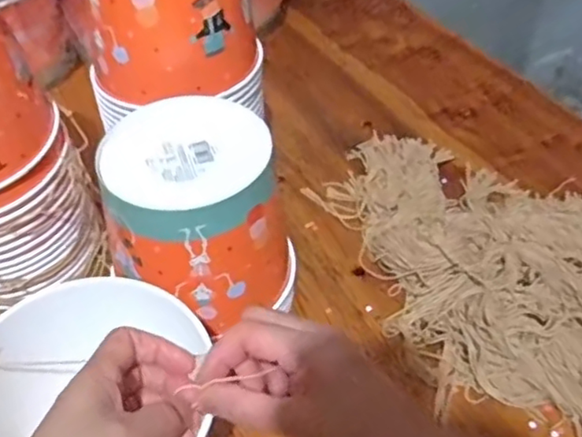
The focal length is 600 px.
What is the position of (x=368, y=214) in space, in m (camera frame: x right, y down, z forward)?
(0.074, -0.003, 0.603)

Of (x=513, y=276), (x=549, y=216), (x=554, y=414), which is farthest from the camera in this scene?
(x=549, y=216)

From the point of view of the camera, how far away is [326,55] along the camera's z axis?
0.82 meters

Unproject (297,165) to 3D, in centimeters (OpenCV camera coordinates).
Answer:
(0.5, -5.8, 67.6)

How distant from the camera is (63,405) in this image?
27.4cm

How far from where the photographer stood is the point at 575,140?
697mm

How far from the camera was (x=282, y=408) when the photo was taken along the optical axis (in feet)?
1.03

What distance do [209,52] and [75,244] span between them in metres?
0.21

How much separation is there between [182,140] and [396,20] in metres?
0.53

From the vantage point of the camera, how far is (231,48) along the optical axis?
0.53m

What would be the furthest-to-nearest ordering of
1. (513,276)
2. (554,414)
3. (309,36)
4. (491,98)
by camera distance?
(309,36), (491,98), (513,276), (554,414)

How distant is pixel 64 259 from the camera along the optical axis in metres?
0.54

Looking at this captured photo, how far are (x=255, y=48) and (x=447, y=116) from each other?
270 mm

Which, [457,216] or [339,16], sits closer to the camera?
[457,216]

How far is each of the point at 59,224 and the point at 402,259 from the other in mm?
310

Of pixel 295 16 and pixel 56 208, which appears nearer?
pixel 56 208

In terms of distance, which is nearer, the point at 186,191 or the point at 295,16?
the point at 186,191

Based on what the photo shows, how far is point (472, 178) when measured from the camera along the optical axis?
65.0 cm

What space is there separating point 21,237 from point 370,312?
311 millimetres

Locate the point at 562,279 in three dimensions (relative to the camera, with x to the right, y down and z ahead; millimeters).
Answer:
(221, 52, 530)

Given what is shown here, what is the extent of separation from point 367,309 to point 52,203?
0.29m

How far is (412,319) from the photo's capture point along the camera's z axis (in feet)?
1.72

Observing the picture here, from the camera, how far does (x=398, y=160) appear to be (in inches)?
26.01
